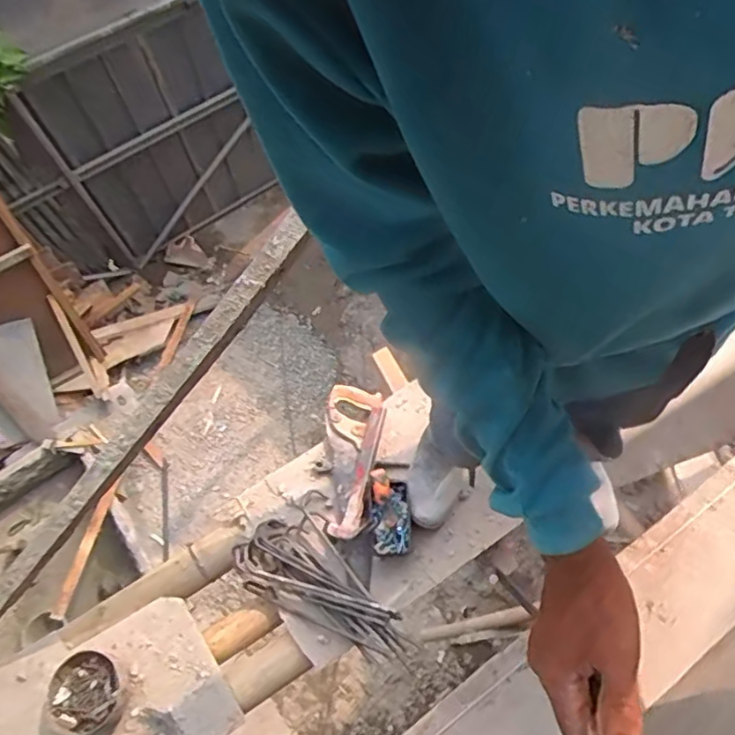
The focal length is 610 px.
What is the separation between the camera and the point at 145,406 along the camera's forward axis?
892 mm

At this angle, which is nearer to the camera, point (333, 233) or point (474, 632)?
point (333, 233)

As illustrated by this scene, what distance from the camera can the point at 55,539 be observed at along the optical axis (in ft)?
3.183

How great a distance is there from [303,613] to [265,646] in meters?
0.103

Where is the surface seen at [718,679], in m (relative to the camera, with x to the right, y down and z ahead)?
(0.244, 0.217, 0.428)

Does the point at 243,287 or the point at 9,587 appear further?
the point at 9,587

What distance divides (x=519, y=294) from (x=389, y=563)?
3.043 ft

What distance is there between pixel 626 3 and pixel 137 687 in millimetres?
1257

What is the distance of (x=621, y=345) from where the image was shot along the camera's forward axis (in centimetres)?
40.9

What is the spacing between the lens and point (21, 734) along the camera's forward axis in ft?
3.533

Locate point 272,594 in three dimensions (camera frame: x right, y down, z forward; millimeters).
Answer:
(-181, 433, 1169)

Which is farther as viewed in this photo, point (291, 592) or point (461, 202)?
point (291, 592)

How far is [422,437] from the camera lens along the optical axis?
49.67 inches

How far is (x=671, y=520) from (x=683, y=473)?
5.430 feet

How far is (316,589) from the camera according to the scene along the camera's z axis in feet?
3.767

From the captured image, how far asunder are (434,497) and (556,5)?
1.069 meters

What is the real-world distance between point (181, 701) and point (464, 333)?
104.2 cm

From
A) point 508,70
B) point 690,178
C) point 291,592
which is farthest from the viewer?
point 291,592

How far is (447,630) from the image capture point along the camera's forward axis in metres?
2.651

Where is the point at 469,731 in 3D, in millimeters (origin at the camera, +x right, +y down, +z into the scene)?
(81, 288, 486)

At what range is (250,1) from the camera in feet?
0.589

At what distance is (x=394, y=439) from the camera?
4.207 ft

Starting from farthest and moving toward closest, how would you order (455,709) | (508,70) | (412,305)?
(455,709), (412,305), (508,70)
